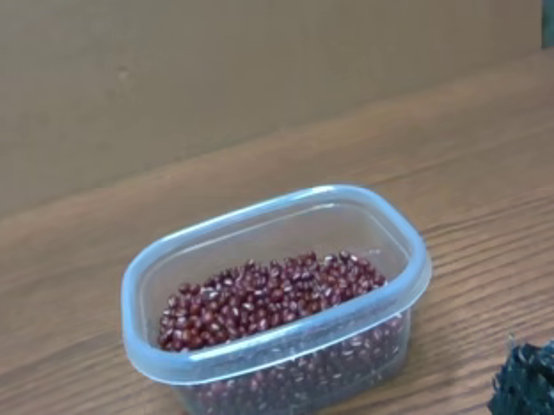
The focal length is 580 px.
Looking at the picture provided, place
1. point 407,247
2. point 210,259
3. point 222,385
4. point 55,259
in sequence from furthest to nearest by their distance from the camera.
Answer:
point 55,259
point 210,259
point 407,247
point 222,385

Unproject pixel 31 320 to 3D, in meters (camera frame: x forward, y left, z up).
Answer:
(0.435, 0.190, -0.087)

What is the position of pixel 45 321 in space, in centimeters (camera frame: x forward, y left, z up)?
(42.9, 17.6, -8.7)

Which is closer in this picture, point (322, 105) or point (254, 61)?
point (254, 61)

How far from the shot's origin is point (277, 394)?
0.956 feet

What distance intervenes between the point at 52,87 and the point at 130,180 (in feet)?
0.42

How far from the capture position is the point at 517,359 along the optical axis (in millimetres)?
97

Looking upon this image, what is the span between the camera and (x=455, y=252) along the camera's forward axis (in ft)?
1.33

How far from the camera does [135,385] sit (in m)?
0.36

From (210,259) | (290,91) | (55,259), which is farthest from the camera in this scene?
(290,91)

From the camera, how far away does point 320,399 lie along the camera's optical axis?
305 mm

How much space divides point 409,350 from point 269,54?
0.37 metres

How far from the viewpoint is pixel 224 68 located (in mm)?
598

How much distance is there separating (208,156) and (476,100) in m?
0.28

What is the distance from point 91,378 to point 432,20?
0.50m

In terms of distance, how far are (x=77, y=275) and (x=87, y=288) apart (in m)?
0.03

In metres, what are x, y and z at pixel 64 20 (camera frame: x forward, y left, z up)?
(0.537, 0.208, 0.184)

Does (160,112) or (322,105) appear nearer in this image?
(160,112)

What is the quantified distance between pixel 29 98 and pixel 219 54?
201 mm

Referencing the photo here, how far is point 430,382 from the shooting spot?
1.044ft

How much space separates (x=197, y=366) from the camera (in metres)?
0.26

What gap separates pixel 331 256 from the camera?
14.26 inches

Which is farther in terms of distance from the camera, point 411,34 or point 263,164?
point 411,34
